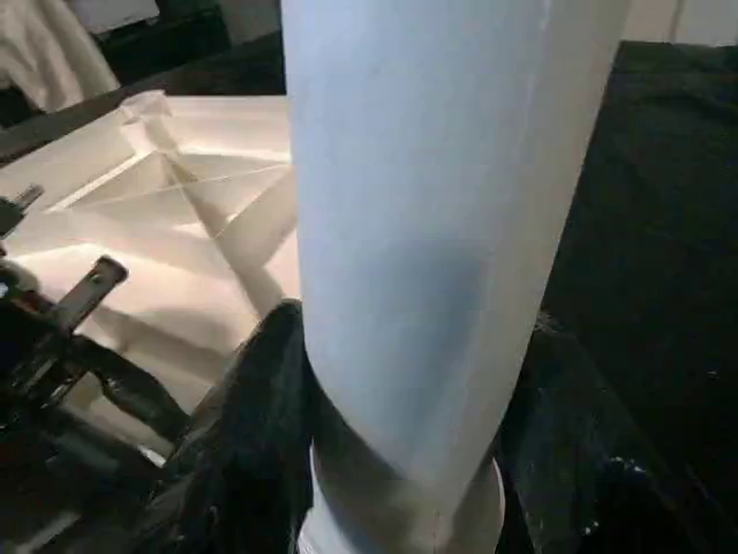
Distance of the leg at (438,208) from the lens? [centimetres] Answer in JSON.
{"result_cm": 5}
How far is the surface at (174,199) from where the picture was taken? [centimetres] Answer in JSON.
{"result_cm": 39}
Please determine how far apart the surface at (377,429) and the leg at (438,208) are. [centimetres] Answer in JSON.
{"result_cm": 4}
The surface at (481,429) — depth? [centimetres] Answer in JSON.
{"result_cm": 7}
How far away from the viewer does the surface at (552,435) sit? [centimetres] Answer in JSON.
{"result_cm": 7}
